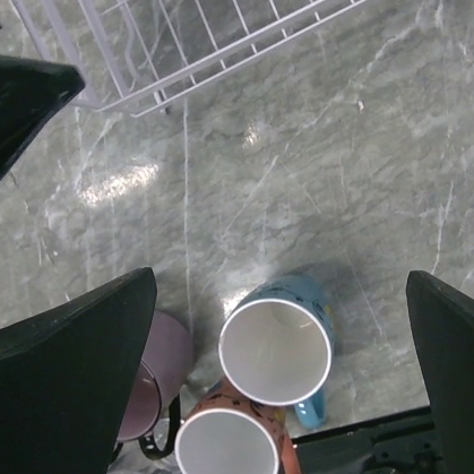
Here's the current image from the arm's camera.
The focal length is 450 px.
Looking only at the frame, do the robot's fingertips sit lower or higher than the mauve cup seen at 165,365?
higher

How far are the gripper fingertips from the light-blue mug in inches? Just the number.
10.0

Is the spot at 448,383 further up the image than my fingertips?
no

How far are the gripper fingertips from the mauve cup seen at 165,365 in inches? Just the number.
10.5

